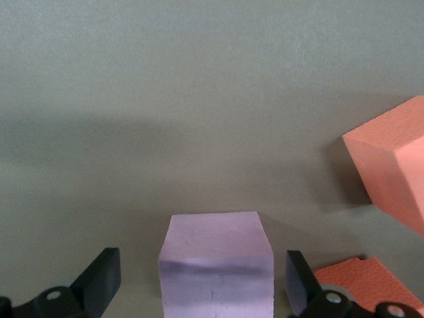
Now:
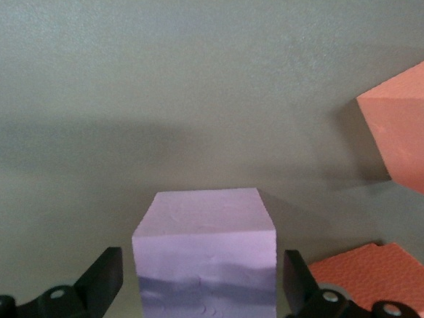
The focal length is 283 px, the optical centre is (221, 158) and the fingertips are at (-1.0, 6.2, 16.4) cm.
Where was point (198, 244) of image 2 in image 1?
[211, 265]
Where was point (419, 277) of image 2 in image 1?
[392, 288]
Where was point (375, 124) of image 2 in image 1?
[358, 159]
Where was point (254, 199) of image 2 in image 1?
[255, 223]
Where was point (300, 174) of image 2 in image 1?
[294, 198]
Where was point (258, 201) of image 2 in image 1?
[258, 226]
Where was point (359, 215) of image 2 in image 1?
[345, 234]
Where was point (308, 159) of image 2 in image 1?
[301, 186]
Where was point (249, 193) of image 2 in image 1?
[251, 216]
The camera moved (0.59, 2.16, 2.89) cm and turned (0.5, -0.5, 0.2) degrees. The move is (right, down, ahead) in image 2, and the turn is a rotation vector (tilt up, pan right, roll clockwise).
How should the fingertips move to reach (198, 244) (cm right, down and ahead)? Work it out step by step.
In image 1: (211, 265)
Lens distortion: small
Without the rotation = (211, 265) rotated by (-0.5, 0.5, -0.2) degrees = (214, 268)
Disparity in y = 268 - 244 = 24 px
Pixels from centre = 268 - 158 = 110 px
Depth = (focal length * move down - pixels from centre * move ahead) / disparity = (283 * 2.16 - 110 * 2.89) / 24 = (611.28 - 317.9) / 24 = 293.38 / 24 = 12.2 cm
Right of the camera = (x - centre x) * depth / focal length = (198 - 221) * 12.2 / 283 = -1.0 cm
Down from the camera = (y - centre y) * depth / focal length = (244 - 158) * 12.2 / 283 = 3.7 cm
Offset = (right, down, depth) - fingertips = (-1.0, 3.7, 12.2) - (-1.0, 6.2, 16.4) = (0.0, -2.5, -4.2) cm
Would the fingertips close on that exact spot? no
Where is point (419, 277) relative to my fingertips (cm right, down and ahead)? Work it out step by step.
In image 1: (392, 288)
Lens distortion: small
Without the rotation = (392, 288) rotated by (-0.5, 0.5, -0.2) degrees = (397, 291)
Disparity in x = 397 - 419 = -22 px
Pixels from centre = 397 - 221 = 176 px
Depth = (focal length * move right - pixels from centre * move ahead) / disparity = (283 * 0.59 - 176 * 2.89) / (-22) = (166.97 - 508.64) / (-22) = -341.67 / (-22) = 15.5 cm
Right of the camera ~ 11.0 cm
Down from the camera ~ 6.6 cm
Offset = (right, down, depth) - fingertips = (11.0, 6.6, 15.5) - (-1.0, 6.2, 16.4) = (12.0, 0.4, -0.9) cm
Would the fingertips close on that exact spot? no
